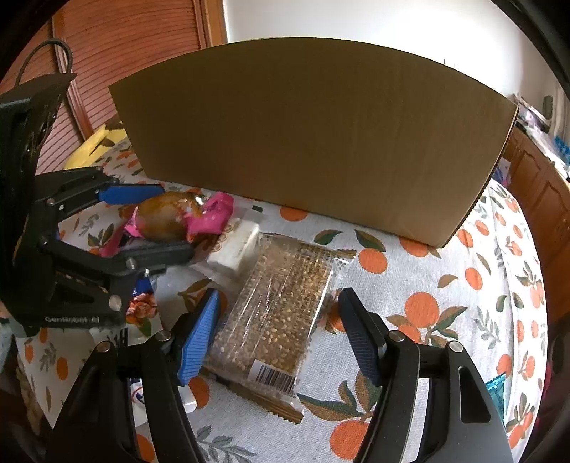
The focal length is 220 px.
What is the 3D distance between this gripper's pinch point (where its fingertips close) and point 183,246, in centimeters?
7.0

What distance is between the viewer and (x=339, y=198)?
14.5 centimetres

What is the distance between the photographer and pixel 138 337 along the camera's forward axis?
9.5cm

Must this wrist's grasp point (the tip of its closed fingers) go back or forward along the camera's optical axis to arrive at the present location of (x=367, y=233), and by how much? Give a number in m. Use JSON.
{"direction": "forward", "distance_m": 0.024}

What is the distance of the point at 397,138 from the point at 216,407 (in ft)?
0.56

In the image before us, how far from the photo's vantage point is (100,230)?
174mm

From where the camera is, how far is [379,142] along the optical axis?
100 mm

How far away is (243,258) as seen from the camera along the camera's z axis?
0.433ft

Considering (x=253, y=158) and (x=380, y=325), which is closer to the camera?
(x=380, y=325)

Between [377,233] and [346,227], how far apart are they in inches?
0.95

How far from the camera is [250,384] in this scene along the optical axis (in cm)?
8.2

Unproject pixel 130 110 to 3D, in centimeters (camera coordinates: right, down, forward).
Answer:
(-13.3, -11.2, 13.8)

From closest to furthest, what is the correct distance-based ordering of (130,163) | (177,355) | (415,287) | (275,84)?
(177,355)
(275,84)
(415,287)
(130,163)

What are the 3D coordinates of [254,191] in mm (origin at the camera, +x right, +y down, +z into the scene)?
(-19, -35, 172)

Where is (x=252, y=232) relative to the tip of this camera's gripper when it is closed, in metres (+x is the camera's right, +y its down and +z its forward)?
(-0.018, -0.039, 0.012)

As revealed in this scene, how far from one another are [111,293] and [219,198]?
0.10 meters

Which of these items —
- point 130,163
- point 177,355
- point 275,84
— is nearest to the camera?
point 177,355

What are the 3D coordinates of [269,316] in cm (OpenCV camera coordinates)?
(-0.4, 3.8, 9.9)

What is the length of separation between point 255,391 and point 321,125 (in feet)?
0.45

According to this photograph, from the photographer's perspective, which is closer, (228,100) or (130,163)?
(228,100)

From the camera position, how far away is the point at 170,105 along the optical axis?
0.12m

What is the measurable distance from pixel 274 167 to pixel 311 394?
0.14m

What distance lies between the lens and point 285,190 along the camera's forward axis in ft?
0.52

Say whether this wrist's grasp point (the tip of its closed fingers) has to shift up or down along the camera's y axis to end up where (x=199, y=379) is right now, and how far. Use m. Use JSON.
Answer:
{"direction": "down", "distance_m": 0.043}

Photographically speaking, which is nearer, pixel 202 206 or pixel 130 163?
pixel 202 206

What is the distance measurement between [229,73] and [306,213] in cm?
11.4

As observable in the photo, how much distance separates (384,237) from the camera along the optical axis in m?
0.15
